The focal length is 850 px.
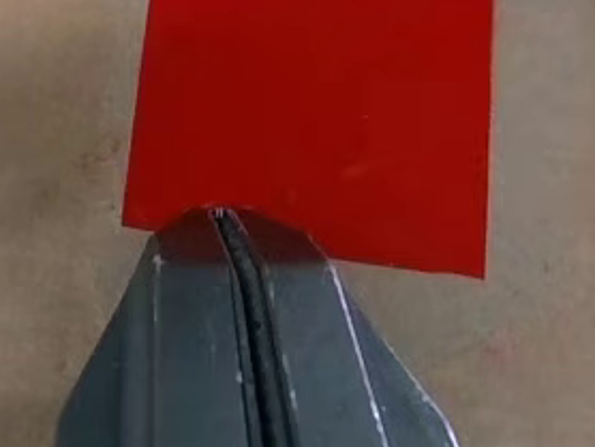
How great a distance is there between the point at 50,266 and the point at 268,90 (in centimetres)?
3.5

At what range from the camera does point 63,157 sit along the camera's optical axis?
0.102 m

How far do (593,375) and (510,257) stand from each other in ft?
0.052

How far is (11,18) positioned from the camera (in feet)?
0.344

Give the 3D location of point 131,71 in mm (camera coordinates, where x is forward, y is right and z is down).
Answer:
(106, -21, -20)

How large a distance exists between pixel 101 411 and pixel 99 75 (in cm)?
5.4

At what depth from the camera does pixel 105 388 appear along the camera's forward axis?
0.066m

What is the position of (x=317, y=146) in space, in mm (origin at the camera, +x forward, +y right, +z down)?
(107, 2, -10)

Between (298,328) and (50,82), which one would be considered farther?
(50,82)

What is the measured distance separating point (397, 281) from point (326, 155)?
18 mm

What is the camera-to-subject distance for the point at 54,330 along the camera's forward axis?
0.095m

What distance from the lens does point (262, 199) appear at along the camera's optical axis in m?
0.104

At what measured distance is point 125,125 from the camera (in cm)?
10.4

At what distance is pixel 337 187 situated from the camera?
105 mm

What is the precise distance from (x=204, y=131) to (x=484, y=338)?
4.1 centimetres

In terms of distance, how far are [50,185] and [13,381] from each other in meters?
0.024

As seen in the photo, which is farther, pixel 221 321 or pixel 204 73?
pixel 204 73

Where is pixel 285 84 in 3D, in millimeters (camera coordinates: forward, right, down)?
(108, -2, -18)

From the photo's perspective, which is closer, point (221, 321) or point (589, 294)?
point (221, 321)

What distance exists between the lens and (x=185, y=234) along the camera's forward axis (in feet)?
0.293

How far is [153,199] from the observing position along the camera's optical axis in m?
0.102
